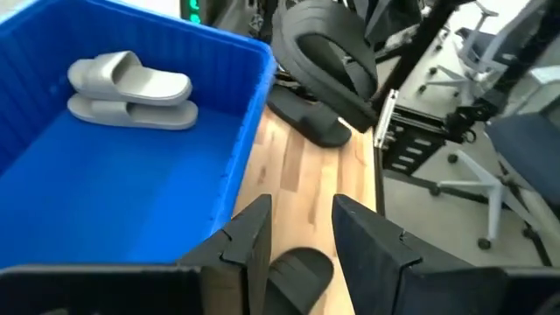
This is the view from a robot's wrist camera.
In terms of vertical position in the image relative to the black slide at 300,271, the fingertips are further up.
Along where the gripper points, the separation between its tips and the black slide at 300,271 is 27.6 cm.
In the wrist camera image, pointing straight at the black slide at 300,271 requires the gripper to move down.
